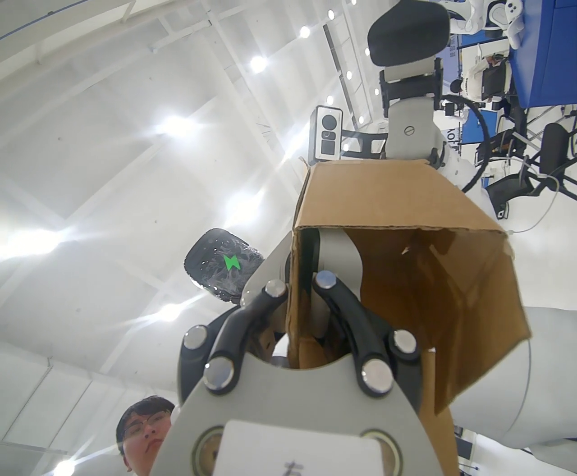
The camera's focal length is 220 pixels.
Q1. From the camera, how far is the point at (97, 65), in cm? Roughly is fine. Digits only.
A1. 241

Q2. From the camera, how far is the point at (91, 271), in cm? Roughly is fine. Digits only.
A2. 275

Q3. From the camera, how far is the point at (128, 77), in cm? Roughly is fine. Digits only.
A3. 262

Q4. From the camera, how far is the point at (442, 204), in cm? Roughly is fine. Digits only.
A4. 10

